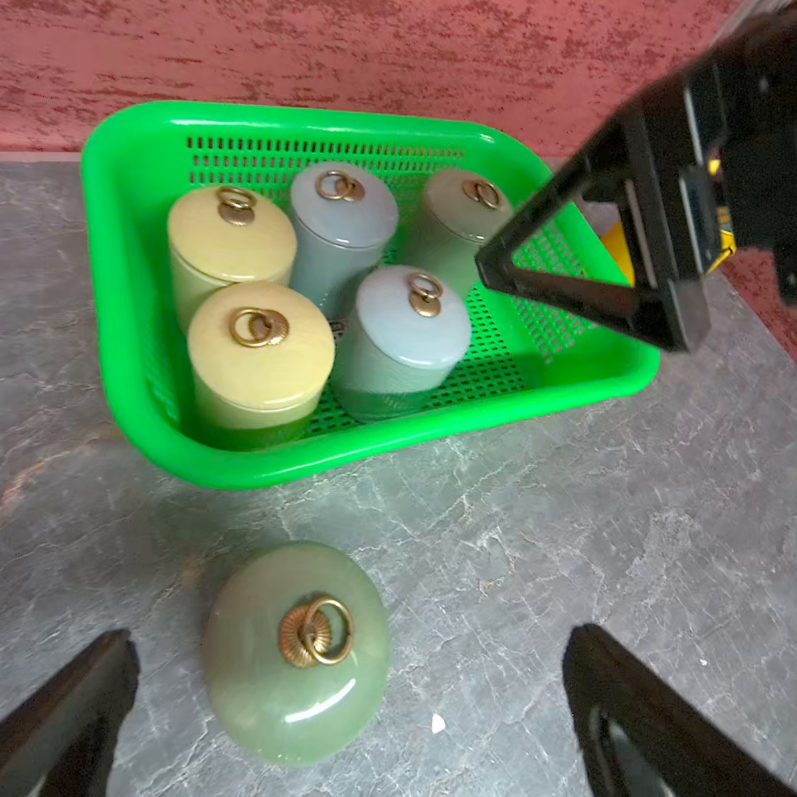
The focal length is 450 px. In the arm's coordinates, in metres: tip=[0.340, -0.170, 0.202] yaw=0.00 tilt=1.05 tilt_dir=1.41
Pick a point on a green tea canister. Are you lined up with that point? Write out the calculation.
Green tea canister: at (295, 653)
Where the gripper would land if lowered vertically: (283, 669)
Gap right in the image ≈ 0.004 m
Gap up in the image ≈ 0.006 m
Image right, in the arm's axes = (cos(yaw), sin(yaw)) = (cos(0.00), sin(0.00)) = (1.000, 0.000)
Image up, in the arm's axes = (-sin(yaw), cos(yaw)) = (0.000, 1.000)
Move = gap right * image right + gap up * image up = 0.004 * (1.000, 0.000) + 0.006 * (0.000, 1.000) = (0.004, 0.006) m
Target = tip + move = (0.340, -0.170) + (0.004, 0.006) = (0.344, -0.164) m
Length of the move = sqrt(0.004^2 + 0.006^2) = 0.007 m
Lined up (within 0.02 m)? 0.007 < 0.02, so yes
